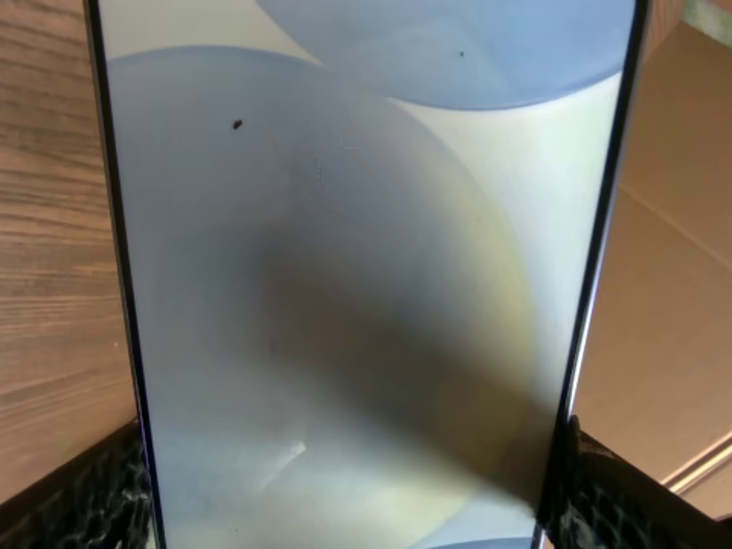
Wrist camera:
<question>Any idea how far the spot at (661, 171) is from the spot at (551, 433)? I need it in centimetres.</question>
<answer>75.0 cm</answer>
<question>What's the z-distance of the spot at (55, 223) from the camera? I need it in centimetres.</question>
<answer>23.6 cm</answer>
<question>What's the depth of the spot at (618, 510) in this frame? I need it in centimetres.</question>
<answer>7.0 cm</answer>
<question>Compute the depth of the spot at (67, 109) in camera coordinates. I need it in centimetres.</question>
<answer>20.2 cm</answer>
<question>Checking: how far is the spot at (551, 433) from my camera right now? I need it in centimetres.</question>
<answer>8.7 cm</answer>
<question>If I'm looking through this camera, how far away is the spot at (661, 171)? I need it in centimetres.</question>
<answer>70.5 cm</answer>
